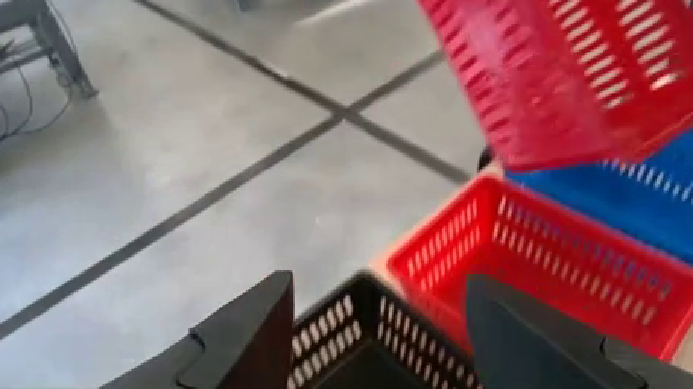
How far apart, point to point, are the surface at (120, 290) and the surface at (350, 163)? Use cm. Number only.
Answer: 100.6
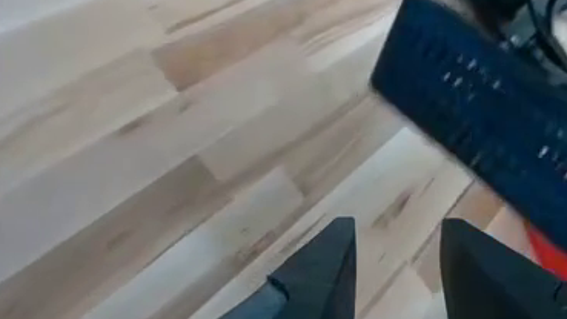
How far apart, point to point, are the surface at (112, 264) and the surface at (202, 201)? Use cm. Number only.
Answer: 7.2
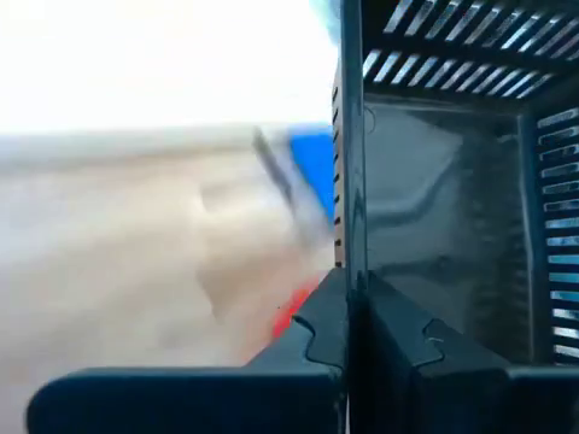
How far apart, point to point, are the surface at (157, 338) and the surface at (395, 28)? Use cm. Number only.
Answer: 26.7
